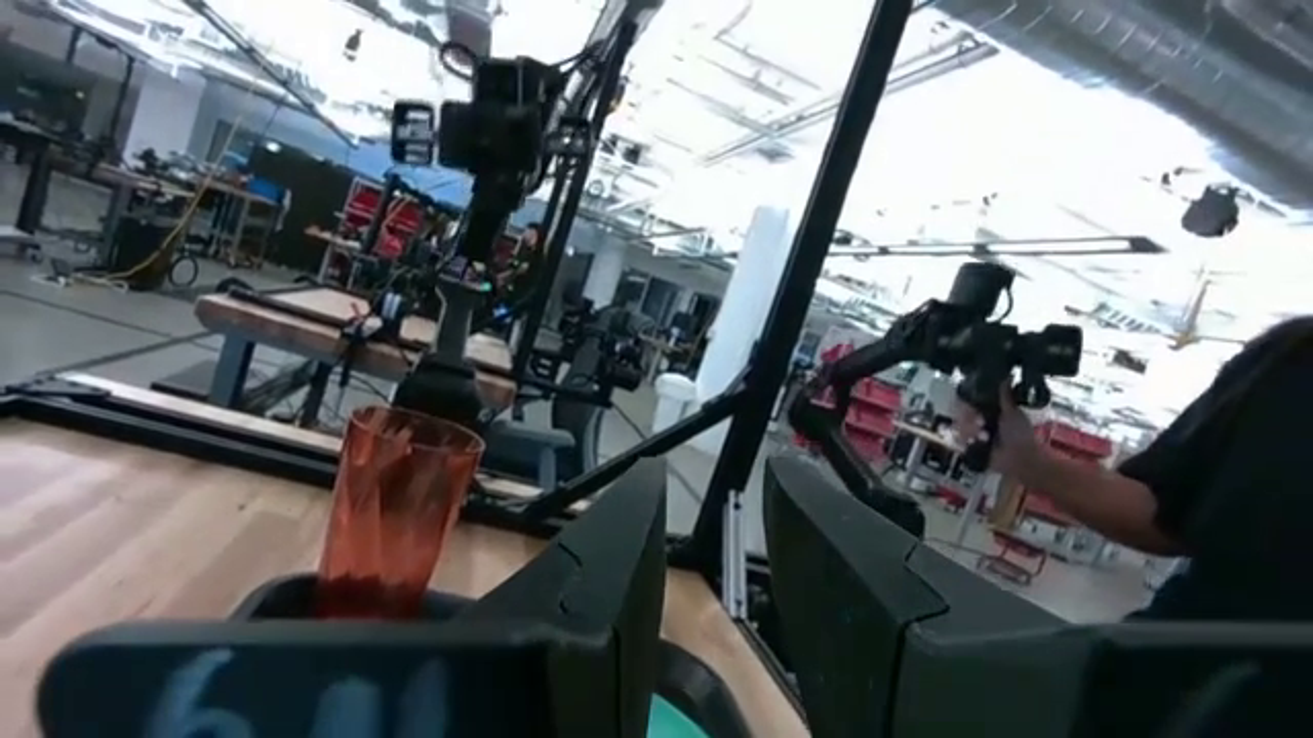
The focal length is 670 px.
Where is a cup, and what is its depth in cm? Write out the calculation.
Pixel: (407, 462)
Endpoints: (334, 506), (445, 534)
Size in pixels = sqrt((445 - 334)^2 + (534 - 506)^2) = 114 px
Real size: about 7.2 cm
Depth = focal length * real size / size in pixels = 670 * 7.2 / 114 = 42.3 cm
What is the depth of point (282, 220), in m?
5.137
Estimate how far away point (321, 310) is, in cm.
185.5
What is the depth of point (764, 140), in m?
5.356
